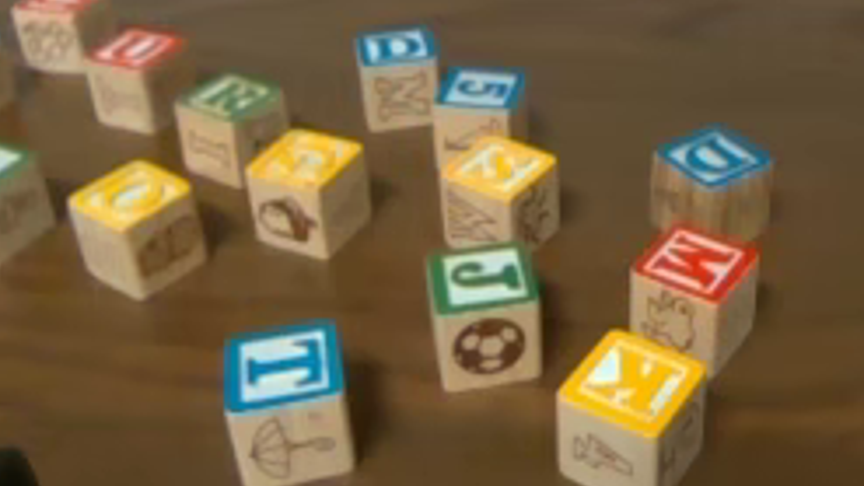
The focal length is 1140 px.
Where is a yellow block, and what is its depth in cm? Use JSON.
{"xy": [634, 382], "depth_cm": 29.7}
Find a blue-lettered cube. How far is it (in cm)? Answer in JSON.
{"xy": [285, 410], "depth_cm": 29.2}
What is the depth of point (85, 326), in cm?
36.0
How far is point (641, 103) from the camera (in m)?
0.478
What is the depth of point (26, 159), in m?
0.389
